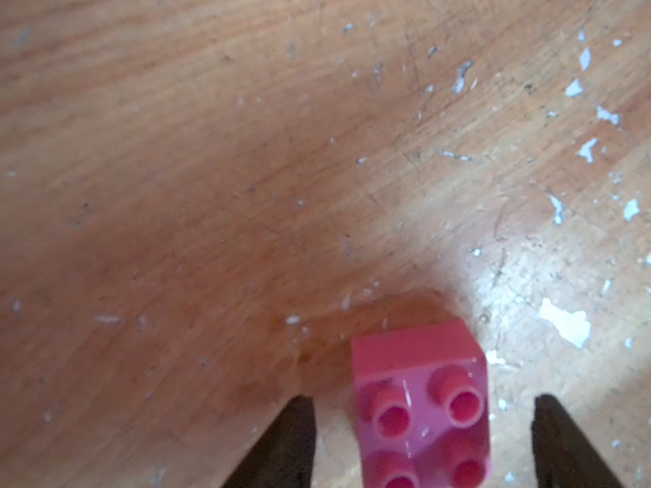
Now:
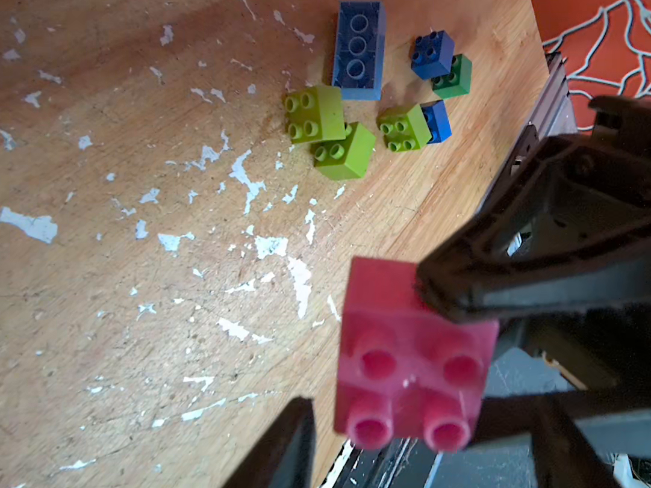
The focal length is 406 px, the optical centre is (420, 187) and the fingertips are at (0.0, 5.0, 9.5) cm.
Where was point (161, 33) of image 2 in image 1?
out of view
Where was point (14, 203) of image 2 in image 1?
[554, 294]
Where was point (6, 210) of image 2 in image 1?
[546, 302]
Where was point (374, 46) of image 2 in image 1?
out of view
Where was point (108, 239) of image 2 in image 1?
[637, 346]
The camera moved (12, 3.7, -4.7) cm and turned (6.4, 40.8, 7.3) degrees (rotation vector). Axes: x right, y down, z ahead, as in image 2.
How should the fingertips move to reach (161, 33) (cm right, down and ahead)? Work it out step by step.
Same point in image 1: out of view, so can't triangulate
Estimated depth ≈ 20.6 cm
Right of the camera ≈ -13.2 cm
Down from the camera ≈ -7.3 cm
From the fingertips = (right, down, depth) - fingertips = (-13.2, -7.3, 20.6) - (0.0, 5.0, 9.5) = (-13.2, -12.3, 11.1) cm
Would the fingertips close on that exact spot? no
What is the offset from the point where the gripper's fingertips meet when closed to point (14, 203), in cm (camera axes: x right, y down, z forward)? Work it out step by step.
Same point in image 1: (554, 294)
Lens distortion: small
Without the rotation = (554, 294) rotated by (-6.4, -40.8, -7.3) degrees = (269, 349)
Disparity in x = 269 - 14 = 255 px
Pixels from centre = 269 - 420 = -151 px
Depth = (focal length × move right - pixels from centre × move ahead) / disparity = (406 × 12 - (-151) × (-4.7)) / 255 = (4872 - 709.7) / 255 = 4162.3 / 255 = 16.3 cm
Right of the camera = (x - centre x) × depth / focal length = (14 - 420) × 16.3 / 406 = -16.3 cm
Down from the camera = (y - centre y) × depth / focal length = (203 - 187) × 16.3 / 406 = 0.6 cm
From the fingertips = (right, down, depth) - fingertips = (-16.3, 0.6, 16.3) - (0.0, 5.0, 9.5) = (-16.3, -4.4, 6.8) cm
Would the fingertips close on that exact spot? no
